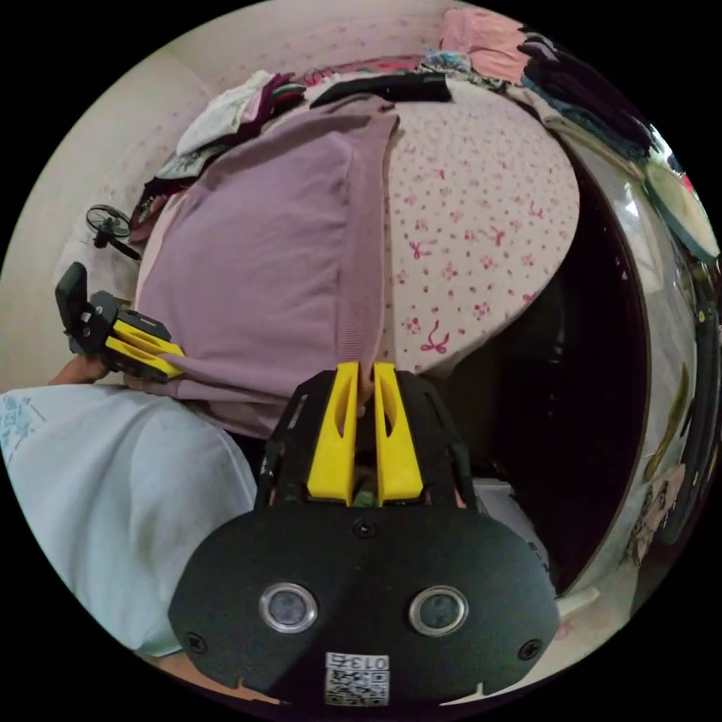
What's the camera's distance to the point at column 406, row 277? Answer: 19.5 cm.
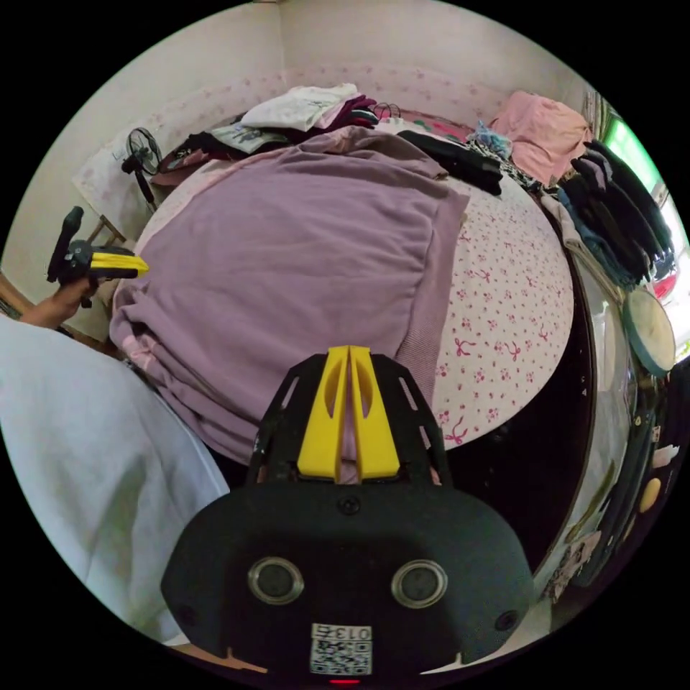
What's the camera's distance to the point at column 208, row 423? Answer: 18.3 cm.
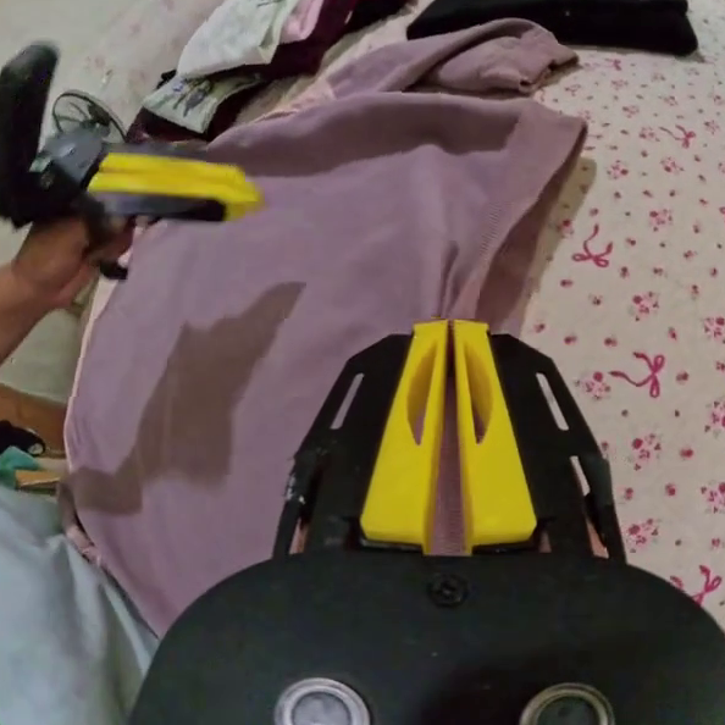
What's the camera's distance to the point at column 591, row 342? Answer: 15.3 cm.
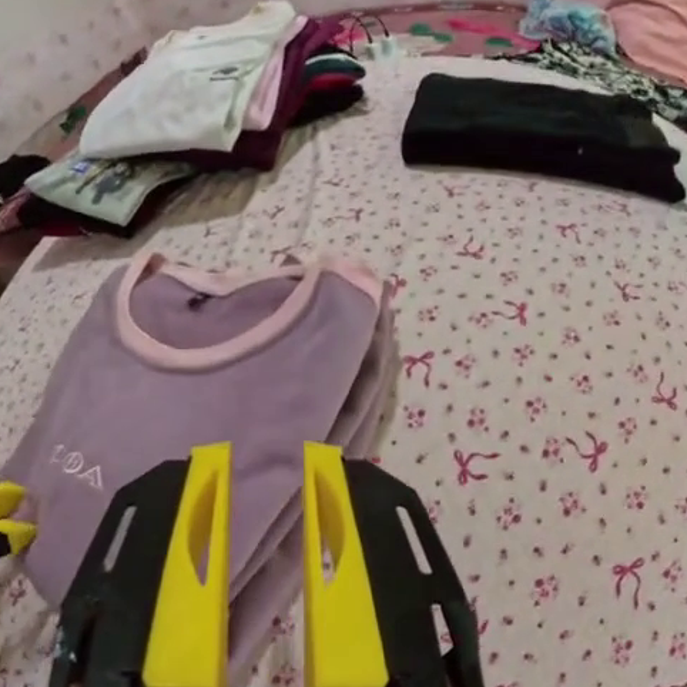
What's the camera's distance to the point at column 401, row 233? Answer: 39.7 cm.
